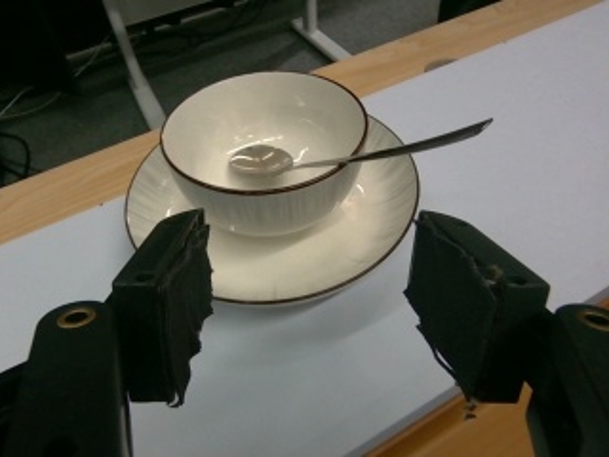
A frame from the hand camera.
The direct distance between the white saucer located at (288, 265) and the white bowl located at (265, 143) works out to 8.6 centimeters.
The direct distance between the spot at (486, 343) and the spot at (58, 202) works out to 34.7 centimeters.
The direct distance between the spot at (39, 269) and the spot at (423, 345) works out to 24.3 centimeters.
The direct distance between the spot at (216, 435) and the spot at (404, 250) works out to 14.8 centimeters.
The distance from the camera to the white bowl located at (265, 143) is 27.4 centimeters.
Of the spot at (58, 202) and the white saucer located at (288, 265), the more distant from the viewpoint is the spot at (58, 202).
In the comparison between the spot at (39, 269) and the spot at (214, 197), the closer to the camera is the spot at (214, 197).
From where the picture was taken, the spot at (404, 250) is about 25.8 centimeters away.
